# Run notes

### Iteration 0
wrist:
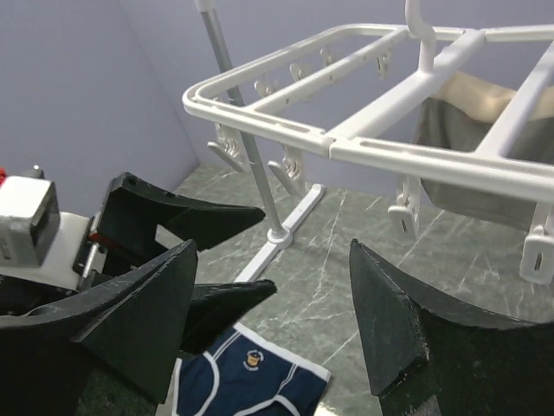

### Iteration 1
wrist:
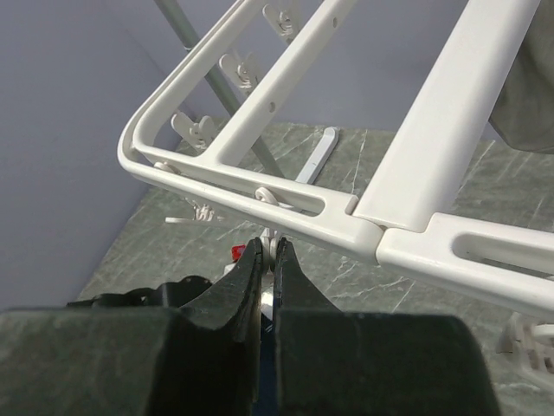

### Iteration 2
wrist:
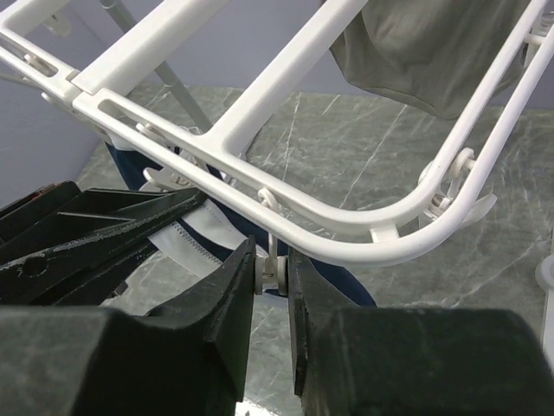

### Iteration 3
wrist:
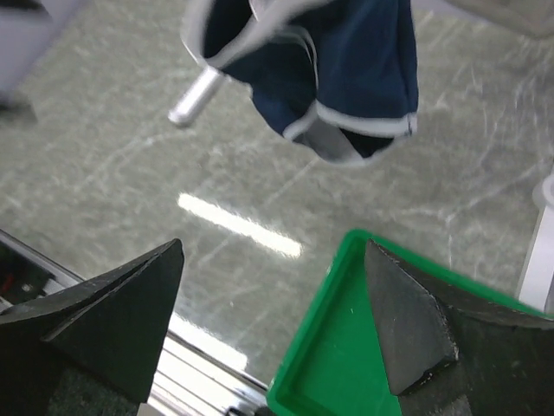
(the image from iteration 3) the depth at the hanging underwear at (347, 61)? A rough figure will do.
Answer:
Its depth is about 197 mm.
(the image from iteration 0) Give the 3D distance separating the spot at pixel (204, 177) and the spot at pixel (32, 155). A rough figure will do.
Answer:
It's about 464 mm.
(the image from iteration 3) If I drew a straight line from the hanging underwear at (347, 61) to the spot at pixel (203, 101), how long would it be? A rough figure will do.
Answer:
About 499 mm apart.
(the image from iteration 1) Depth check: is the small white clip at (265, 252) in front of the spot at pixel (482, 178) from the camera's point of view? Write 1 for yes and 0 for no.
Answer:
1
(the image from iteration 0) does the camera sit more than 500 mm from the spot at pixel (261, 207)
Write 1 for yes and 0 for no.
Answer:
1
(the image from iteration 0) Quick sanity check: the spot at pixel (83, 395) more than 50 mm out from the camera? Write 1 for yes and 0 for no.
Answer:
1
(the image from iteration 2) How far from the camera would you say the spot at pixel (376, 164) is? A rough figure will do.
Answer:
Estimated at 640 mm.
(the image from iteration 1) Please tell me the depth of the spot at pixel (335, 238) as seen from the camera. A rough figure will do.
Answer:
I'd say 122 mm.
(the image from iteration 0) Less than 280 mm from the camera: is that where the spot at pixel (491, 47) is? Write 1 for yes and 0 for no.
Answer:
0
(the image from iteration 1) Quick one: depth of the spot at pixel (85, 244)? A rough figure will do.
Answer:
The spot at pixel (85, 244) sits about 831 mm away.
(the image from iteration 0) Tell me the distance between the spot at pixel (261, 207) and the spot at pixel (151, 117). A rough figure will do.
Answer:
I get 431 mm.
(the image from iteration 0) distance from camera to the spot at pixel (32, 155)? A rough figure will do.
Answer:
Looks like 762 mm.
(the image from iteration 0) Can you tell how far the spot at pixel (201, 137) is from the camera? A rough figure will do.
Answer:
I'd estimate 1093 mm.
